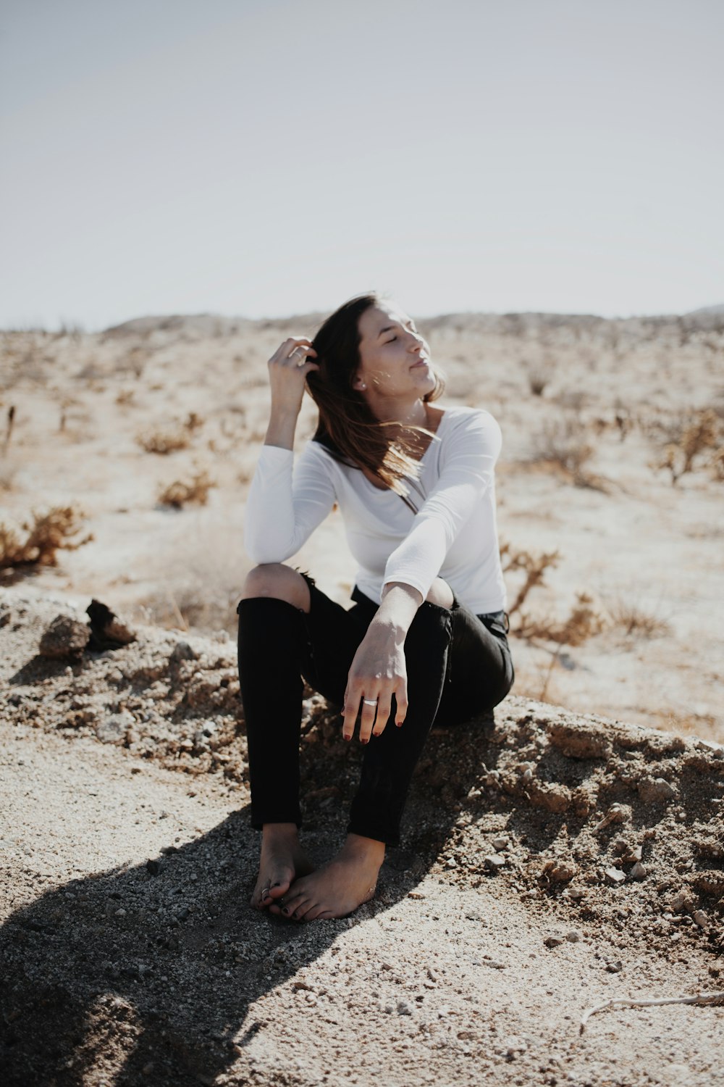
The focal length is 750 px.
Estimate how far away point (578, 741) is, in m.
2.174
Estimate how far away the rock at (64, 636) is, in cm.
290.0
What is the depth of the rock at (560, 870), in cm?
185.4
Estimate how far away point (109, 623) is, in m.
2.949
